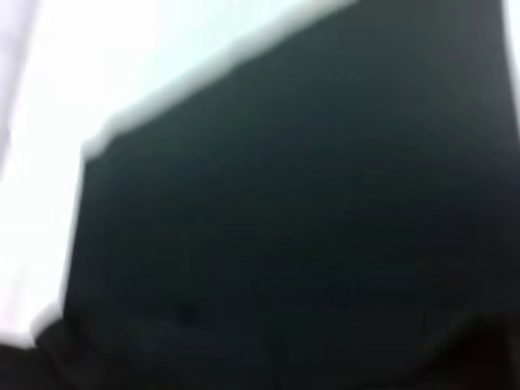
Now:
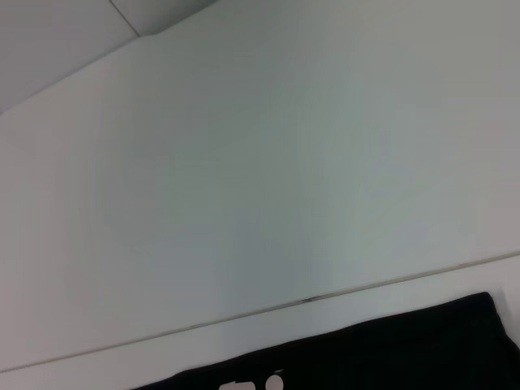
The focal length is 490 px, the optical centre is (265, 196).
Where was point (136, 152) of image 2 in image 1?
out of view
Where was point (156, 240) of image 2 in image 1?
out of view
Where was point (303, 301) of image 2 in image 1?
out of view
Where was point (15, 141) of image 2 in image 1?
out of view
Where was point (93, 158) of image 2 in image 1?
out of view
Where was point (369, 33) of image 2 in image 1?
out of view
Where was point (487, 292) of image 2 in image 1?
out of view
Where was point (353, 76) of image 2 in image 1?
out of view
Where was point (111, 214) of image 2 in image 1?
out of view
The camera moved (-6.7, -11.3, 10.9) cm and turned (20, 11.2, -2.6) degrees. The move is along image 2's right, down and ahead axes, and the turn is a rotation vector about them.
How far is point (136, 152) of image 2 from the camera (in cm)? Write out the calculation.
Same point in image 1: out of view, so can't triangulate
Estimated depth ≈ 66.4 cm
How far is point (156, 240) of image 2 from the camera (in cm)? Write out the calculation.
Same point in image 1: out of view, so can't triangulate
Estimated depth ≈ 53.1 cm
